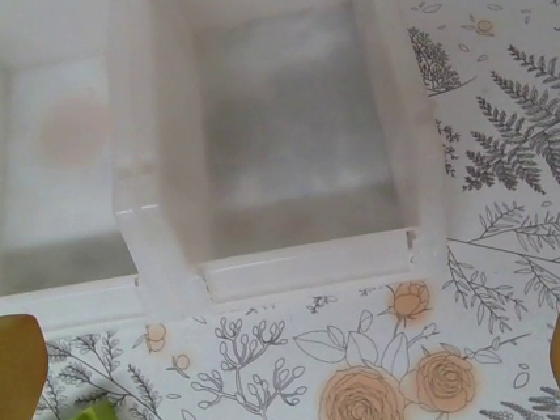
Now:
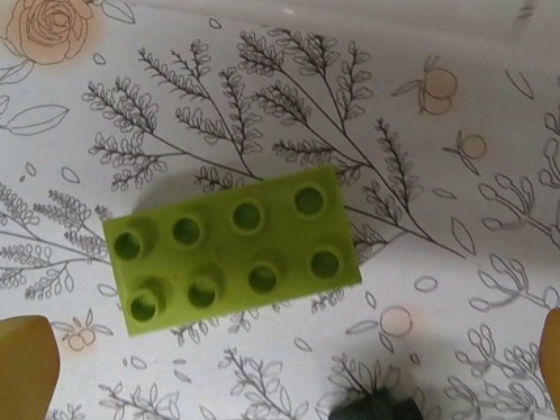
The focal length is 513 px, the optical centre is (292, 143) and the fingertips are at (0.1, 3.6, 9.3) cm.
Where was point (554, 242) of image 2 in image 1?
[239, 403]
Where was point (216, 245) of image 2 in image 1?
out of view
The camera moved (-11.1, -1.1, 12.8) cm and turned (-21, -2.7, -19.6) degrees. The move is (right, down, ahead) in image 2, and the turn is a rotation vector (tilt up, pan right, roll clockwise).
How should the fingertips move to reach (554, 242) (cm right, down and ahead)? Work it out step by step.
Same point in image 1: (239, 403)
Lens distortion: small
Without the rotation = (239, 403) rotated by (21, 2.7, 19.6) degrees = (222, 174)
Disparity in x = 222 - 554 = -332 px
Pixels from centre = 222 - 292 = -70 px
Depth = (focal length × move right - pixels from centre × move ahead) / disparity = (513 × (-11.1) - (-70) × 12.8) / (-332) = (-5694.3 - (-896)) / (-332) = -4798.3 / (-332) = 14.5 cm
Right of the camera = (x - centre x) × depth / focal length = (554 - 292) × 14.5 / 513 = 7.4 cm
Down from the camera = (y - centre y) × depth / focal length = (242 - 143) × 14.5 / 513 = 2.8 cm
From the fingertips = (right, down, depth) - fingertips = (7.4, 2.8, 14.5) - (0.1, 3.6, 9.3) = (7.3, -0.8, 5.2) cm
If I closed now, would that point be between the fingertips? no
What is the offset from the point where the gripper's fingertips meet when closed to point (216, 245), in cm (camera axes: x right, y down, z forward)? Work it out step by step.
Same point in image 1: out of view, so can't triangulate
Estimated depth ≈ 13.1 cm
Right of the camera = (x - centre x) × depth / focal length = (216 - 292) × 13.1 / 513 = -1.9 cm
Down from the camera = (y - centre y) × depth / focal length = (245 - 143) × 13.1 / 513 = 2.6 cm
From the fingertips = (right, down, depth) - fingertips = (-1.9, 2.6, 13.1) - (0.1, 3.6, 9.3) = (-2.0, -1.0, 3.8) cm
If I closed now, would that point be between the fingertips? no
